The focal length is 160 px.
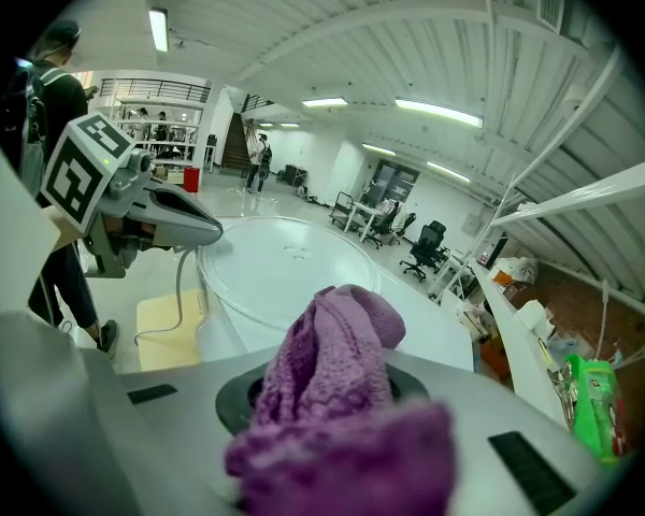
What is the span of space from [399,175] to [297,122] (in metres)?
4.265

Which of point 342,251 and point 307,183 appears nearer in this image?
point 342,251

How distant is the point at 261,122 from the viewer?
5572 mm

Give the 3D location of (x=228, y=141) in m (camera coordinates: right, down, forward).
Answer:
(-3.564, -4.413, 4.907)

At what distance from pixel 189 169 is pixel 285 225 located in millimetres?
3951

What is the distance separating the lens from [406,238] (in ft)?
17.931

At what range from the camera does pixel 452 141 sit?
7.725ft

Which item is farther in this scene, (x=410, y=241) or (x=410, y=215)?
(x=410, y=241)

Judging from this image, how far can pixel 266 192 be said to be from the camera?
14.886ft

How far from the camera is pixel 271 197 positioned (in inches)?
170.64

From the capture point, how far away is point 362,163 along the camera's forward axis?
5.466 m

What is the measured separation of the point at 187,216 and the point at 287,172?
6339 mm

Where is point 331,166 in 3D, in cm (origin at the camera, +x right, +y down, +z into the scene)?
(28.4, -299.2, 487.3)

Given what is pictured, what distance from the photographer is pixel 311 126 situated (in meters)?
4.823

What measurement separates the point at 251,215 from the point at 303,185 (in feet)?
11.249

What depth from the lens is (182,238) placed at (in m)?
0.135

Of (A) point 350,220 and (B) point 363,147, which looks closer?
(A) point 350,220

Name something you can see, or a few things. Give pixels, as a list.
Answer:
- cloth (333, 361)
